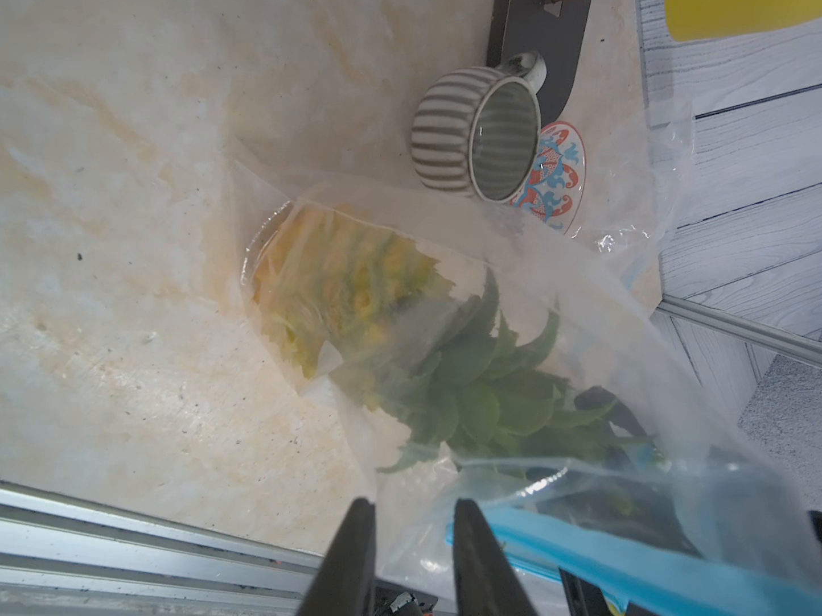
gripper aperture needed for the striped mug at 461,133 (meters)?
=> 0.104 m
